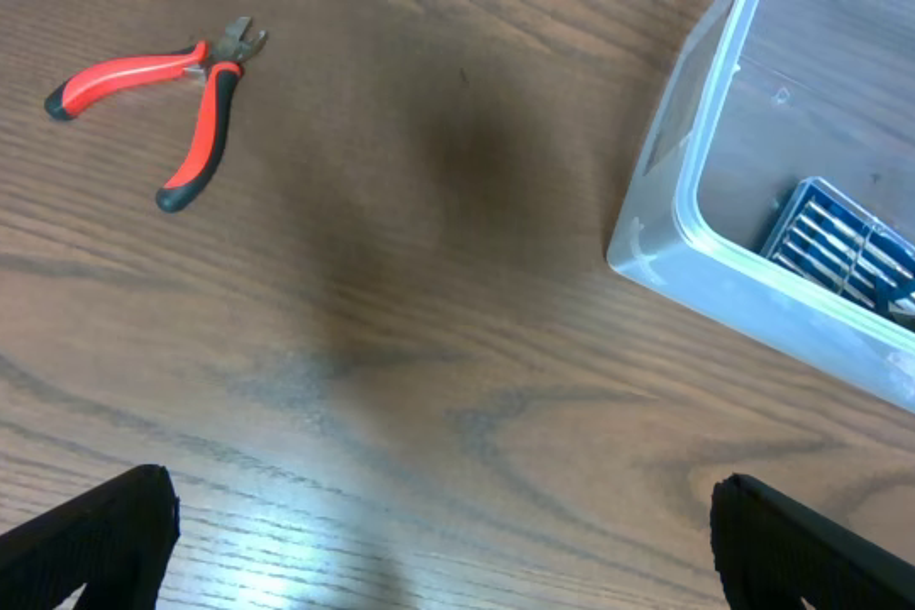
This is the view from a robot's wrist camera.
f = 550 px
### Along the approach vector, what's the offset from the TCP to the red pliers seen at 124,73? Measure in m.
0.220 metres.

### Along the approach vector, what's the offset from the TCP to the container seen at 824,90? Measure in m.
0.288 metres.

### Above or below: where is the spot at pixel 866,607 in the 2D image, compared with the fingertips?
Below.

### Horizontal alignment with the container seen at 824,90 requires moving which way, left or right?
Right.

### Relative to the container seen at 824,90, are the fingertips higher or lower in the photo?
Lower.

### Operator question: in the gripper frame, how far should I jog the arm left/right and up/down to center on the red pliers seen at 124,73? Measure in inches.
Left 6.2 inches; up 2.2 inches.

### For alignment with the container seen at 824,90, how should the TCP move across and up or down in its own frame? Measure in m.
Right 0.232 metres; up 0.044 metres.

